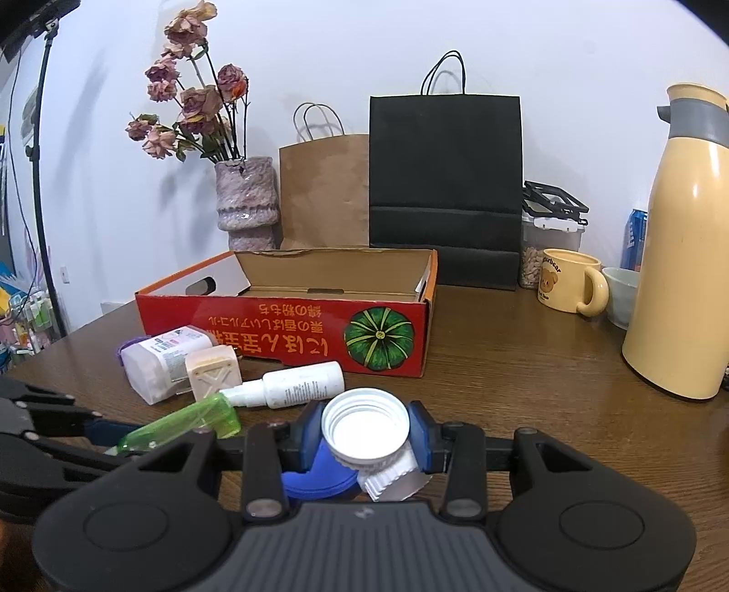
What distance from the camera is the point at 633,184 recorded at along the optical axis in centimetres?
47.0

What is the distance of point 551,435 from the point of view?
8.42 inches

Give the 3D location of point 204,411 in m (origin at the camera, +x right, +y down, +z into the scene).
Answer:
(-0.106, 0.054, 0.200)

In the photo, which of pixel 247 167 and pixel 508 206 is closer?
pixel 508 206

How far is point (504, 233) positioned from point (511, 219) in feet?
0.090

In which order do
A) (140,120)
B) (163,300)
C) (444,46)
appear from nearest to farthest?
1. (163,300)
2. (444,46)
3. (140,120)

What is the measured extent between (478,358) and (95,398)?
0.395 metres

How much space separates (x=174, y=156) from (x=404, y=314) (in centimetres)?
88.2

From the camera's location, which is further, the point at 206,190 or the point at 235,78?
the point at 206,190

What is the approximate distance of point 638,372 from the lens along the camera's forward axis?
26.6cm

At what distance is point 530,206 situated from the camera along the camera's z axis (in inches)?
19.14

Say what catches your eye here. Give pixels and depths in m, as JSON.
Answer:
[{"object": "white screw cap", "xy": [365, 424], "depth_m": 0.138}, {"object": "white ribbed cap", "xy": [392, 478], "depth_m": 0.131}]

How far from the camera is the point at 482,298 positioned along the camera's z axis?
1.612 ft

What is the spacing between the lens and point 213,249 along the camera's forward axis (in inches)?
32.36

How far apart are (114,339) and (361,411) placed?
1.421 ft

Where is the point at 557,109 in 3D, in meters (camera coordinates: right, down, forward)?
(0.364, -0.421, 0.468)

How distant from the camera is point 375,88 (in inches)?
21.85

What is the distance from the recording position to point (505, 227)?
494 millimetres
